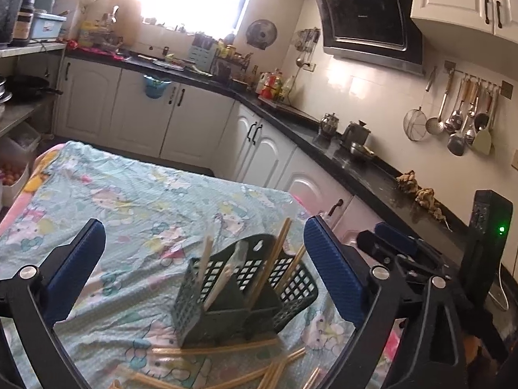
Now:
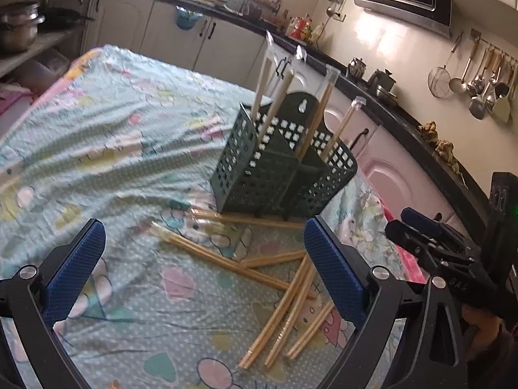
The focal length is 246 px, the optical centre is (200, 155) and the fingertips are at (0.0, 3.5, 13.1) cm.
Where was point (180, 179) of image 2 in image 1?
[141, 316]
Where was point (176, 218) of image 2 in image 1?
[139, 358]
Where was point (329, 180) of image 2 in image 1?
[287, 308]
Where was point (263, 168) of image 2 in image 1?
[214, 320]
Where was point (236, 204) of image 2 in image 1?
[195, 339]
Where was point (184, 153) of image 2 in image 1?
[143, 288]
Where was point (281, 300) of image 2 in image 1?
out of view
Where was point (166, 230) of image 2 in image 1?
[130, 371]
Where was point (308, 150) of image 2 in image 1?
[262, 290]
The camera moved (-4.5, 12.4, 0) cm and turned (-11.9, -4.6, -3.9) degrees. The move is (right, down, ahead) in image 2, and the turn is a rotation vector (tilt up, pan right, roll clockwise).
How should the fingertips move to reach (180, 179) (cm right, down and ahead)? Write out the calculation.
Match in image 1: (141, 316)
Lens distortion: too large to triangulate
Estimated depth ≈ 32.7 cm
Right of the camera = (x - centre x) · depth / focal length = (180 - 200) · 32.7 / 246 = -2.7 cm
Down from the camera = (y - centre y) · depth / focal length = (179 - 155) · 32.7 / 246 = 3.2 cm
Offset = (right, down, depth) - fingertips = (-2.7, 3.2, 32.7) - (0.0, 3.5, 13.1) = (-2.7, -0.3, 19.6) cm
Between the fingers? no
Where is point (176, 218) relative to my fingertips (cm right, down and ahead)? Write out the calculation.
Match in image 1: (139, 358)
Lens distortion: too large to triangulate
Estimated depth ≈ 27.1 cm
Right of the camera ≈ -2.8 cm
Down from the camera ≈ 7.2 cm
Offset = (right, down, depth) - fingertips = (-2.8, 7.2, 27.1) - (0.0, 3.5, 13.1) = (-2.8, 3.7, 14.0) cm
Between the fingers? no
